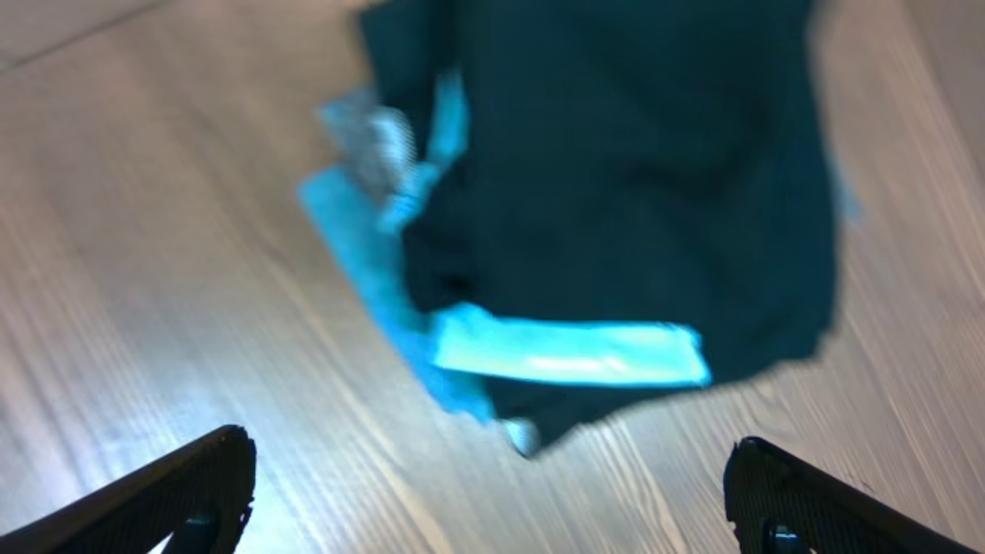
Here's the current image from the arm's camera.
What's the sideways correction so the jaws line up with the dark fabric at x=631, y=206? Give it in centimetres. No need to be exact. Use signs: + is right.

7

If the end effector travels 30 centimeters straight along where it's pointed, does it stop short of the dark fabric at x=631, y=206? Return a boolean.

False

